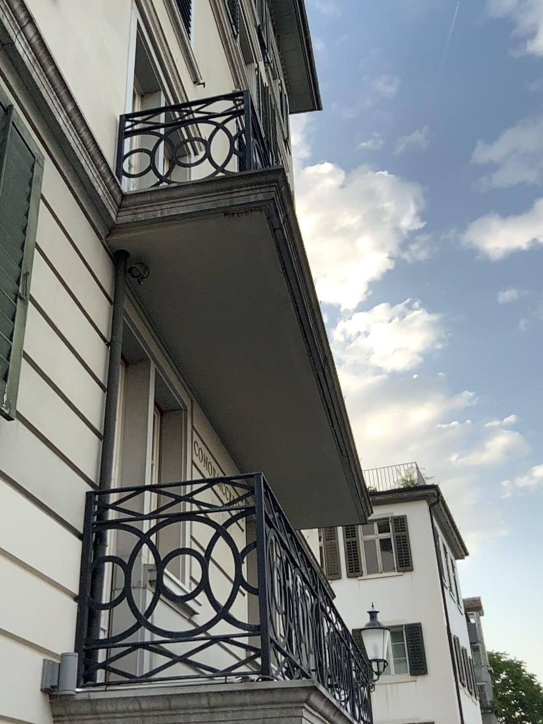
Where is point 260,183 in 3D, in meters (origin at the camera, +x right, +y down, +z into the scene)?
(-0.06, -0.99, 4.47)

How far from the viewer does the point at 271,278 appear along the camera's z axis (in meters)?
4.98

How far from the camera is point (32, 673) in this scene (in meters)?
3.12

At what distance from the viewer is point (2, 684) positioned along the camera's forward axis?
2.89 m

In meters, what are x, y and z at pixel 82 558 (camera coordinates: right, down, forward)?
(-0.87, 0.90, 3.72)

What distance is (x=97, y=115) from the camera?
190 inches

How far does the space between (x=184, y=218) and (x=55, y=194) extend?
0.80m

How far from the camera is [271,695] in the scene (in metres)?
3.19

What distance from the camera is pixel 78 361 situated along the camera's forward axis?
160 inches

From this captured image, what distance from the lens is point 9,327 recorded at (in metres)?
3.14

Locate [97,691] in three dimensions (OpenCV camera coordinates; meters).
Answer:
(-0.68, 1.29, 3.20)

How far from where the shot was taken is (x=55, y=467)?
142 inches

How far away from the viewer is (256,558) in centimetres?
355
